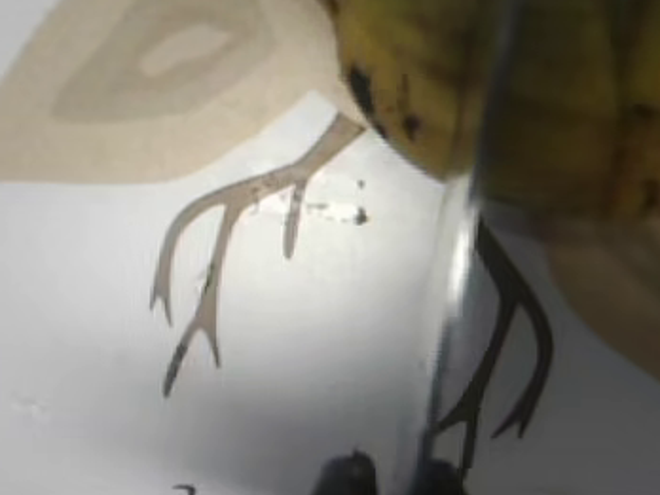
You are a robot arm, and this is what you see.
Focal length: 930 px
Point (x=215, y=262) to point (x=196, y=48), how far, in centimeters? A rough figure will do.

3 centimeters

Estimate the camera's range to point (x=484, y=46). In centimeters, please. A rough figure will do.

12 centimeters

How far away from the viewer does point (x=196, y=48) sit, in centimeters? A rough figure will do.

15 centimeters

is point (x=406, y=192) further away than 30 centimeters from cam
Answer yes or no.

No

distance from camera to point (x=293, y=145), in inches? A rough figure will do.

6 inches

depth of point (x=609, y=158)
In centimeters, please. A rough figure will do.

12 centimeters

